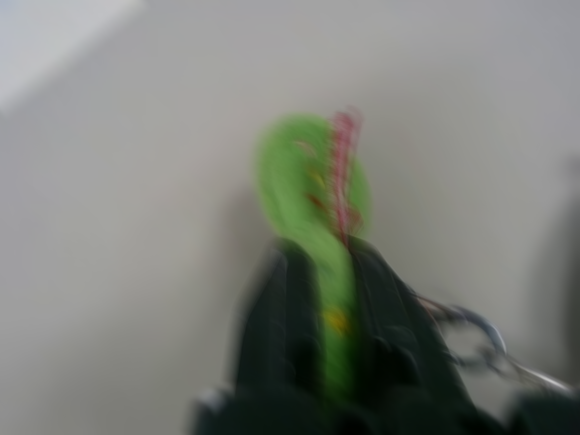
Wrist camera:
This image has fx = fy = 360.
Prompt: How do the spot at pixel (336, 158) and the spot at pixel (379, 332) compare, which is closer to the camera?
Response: That's the spot at pixel (379, 332).

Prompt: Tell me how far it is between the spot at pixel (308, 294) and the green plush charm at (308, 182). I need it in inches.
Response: Estimated: 1.6 inches.

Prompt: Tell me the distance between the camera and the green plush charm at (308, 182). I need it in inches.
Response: 4.0 inches, roughly.

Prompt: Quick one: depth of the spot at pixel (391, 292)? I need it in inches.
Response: The spot at pixel (391, 292) sits about 2.8 inches away.

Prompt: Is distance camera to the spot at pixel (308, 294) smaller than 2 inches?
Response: no

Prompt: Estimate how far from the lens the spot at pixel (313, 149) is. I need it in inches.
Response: The camera is 4.1 inches from the spot at pixel (313, 149).

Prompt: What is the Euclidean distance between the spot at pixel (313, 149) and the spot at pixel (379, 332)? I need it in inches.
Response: Straight line: 2.3 inches.

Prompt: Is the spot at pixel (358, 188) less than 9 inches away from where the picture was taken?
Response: yes

